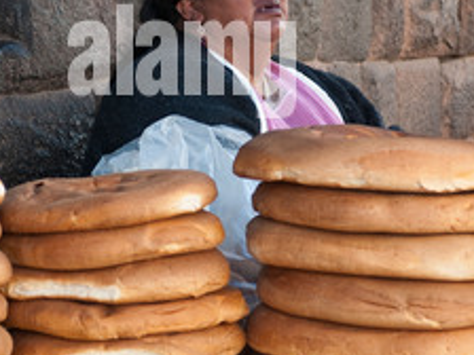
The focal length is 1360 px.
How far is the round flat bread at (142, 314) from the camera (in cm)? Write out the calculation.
Endpoints: (7, 323), (247, 310)
True size ~ 39.0 cm
Size in pixels = sqrt((247 - 7)**2 + (323 - 310)**2) = 240 px
Depth = focal length * true size / size in pixels = 1360 * 39.0 / 240 = 221.0 cm
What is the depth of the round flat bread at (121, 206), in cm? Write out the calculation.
Endpoints: (0, 210), (216, 192)
True size ~ 35.9 cm
Size in pixels = sqrt((216 - 0)**2 + (210 - 192)**2) = 217 px
Depth = focal length * true size / size in pixels = 1360 * 35.9 / 217 = 225.0 cm
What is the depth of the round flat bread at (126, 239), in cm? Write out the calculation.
Endpoints: (8, 258), (224, 232)
True size ~ 35.3 cm
Size in pixels = sqrt((224 - 8)**2 + (258 - 232)**2) = 218 px
Depth = focal length * true size / size in pixels = 1360 * 35.3 / 218 = 220.2 cm
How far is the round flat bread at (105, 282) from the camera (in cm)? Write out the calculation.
Endpoints: (7, 293), (229, 272)
True size ~ 36.4 cm
Size in pixels = sqrt((229 - 7)**2 + (293 - 272)**2) = 223 px
Depth = focal length * true size / size in pixels = 1360 * 36.4 / 223 = 222.0 cm
